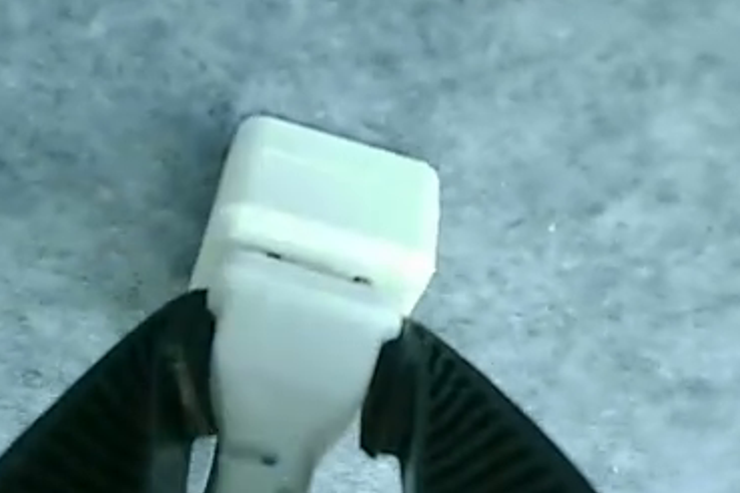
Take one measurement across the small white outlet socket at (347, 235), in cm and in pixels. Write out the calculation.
True span ≈ 2.8 cm
Edges: (217, 197), (436, 261)
Span in pixels = √((436 - 217)² + (261 - 197)²) = 228 px
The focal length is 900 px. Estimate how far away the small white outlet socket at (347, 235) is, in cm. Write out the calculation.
Distance from the camera = focal length · true span / span in pixels = 900 · 2.8 / 228 = 11.1 cm
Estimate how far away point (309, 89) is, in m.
0.11
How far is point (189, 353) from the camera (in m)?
0.11
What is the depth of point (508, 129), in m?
0.11
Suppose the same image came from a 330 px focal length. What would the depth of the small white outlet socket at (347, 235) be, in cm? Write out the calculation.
Distance from the camera = focal length · true span / span in pixels = 330 · 2.8 / 228 = 4.1 cm
